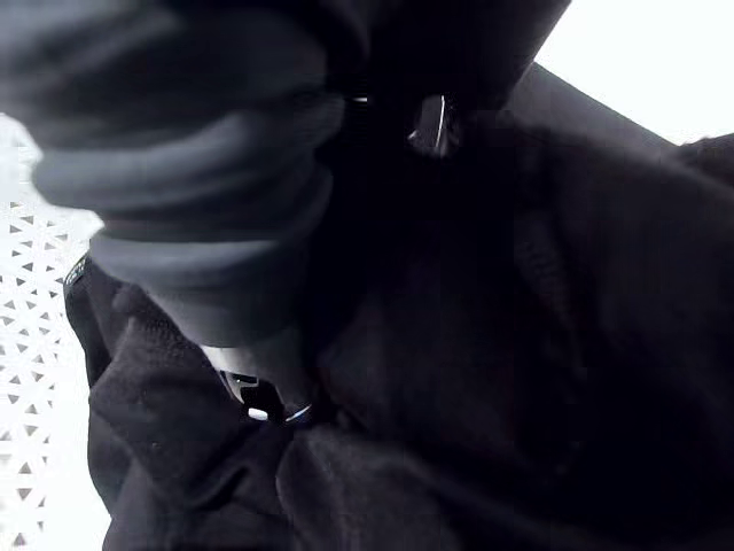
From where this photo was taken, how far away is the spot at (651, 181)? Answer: Estimated at 7.0 centimeters.
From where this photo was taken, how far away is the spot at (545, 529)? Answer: Estimated at 6.3 centimeters.
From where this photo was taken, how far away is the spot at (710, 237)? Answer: Estimated at 6.2 centimeters.
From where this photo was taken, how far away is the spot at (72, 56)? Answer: Estimated at 3.2 centimeters.
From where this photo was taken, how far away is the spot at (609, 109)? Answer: Estimated at 9.5 centimeters.
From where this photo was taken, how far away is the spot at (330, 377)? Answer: Estimated at 7.6 centimeters.
